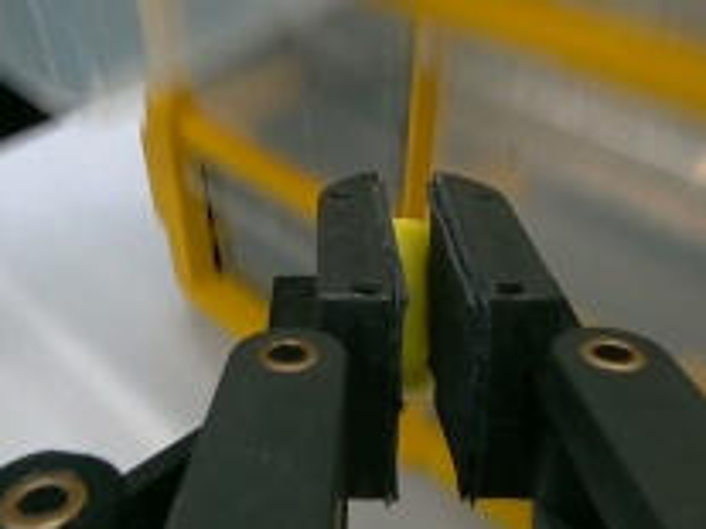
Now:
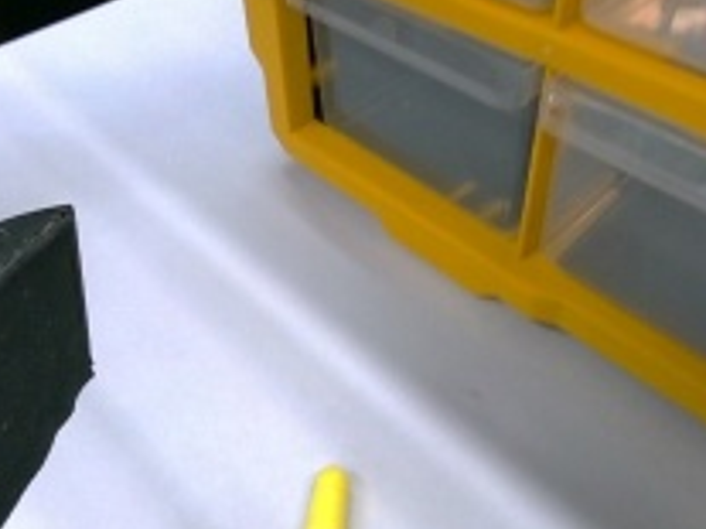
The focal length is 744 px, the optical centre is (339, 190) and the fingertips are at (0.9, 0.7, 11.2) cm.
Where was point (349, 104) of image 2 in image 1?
[245, 265]
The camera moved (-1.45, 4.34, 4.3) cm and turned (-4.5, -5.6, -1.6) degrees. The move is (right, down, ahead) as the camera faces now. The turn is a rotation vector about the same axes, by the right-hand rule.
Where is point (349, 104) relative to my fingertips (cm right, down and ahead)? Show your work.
Match in image 1: (245, 265)
Lens distortion: small
With the camera's turn undone = (245, 265) rotated by (4.5, 5.6, 1.6) degrees = (317, 204)
Disparity in y = 204 − 104 = 100 px
Pixels from centre = 204 − 190 = 14 px
Depth = (focal length × move down − pixels from centre × move ahead) ÷ disparity = (744 × 4.34 − 14 × 4.3) ÷ 100 = (3228.96 − 60.2) ÷ 100 = 3168.76 ÷ 100 = 31.7 cm
Right of the camera = (x − centre x) × depth ÷ focal length = (349 − 339) × 31.7 ÷ 744 = 0.4 cm
Down from the camera = (y − centre y) × depth ÷ focal length = (104 − 190) × 31.7 ÷ 744 = -3.7 cm
Offset = (right, down, depth) − fingertips = (0.4, -3.7, 31.7) − (0.9, 0.7, 11.2) = (-0.5, -4.4, 20.5) cm
Between the fingers? no
